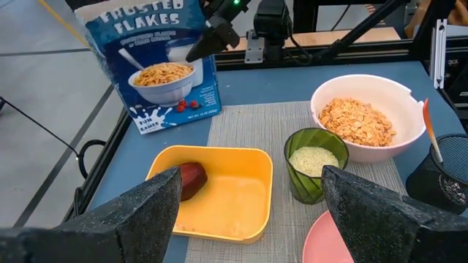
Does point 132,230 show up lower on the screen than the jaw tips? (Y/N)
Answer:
Y
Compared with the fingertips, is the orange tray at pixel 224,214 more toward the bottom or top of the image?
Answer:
bottom
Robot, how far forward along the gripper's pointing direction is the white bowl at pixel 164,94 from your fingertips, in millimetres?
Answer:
390
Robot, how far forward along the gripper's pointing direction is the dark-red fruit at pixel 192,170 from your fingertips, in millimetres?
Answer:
267
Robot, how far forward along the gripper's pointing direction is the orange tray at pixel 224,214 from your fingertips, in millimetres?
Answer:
238
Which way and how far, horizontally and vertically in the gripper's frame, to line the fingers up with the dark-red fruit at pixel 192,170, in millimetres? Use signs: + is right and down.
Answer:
[-86, 144]
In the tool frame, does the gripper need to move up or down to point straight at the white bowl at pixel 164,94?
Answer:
down
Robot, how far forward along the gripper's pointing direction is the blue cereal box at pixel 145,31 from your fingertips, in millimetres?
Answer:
348
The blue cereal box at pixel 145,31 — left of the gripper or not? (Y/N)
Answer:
Y
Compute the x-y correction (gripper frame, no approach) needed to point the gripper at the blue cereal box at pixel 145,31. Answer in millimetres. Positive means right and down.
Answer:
[-169, -83]
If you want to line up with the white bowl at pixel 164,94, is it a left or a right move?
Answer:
left
